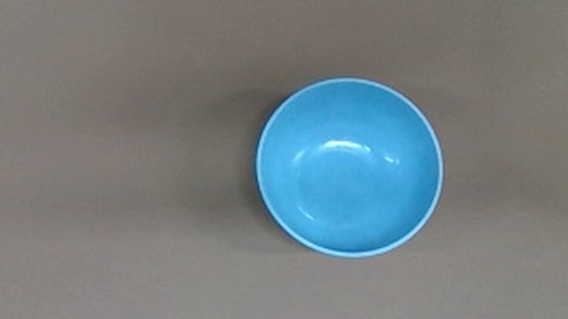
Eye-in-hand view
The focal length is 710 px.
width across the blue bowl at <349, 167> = 13.8cm
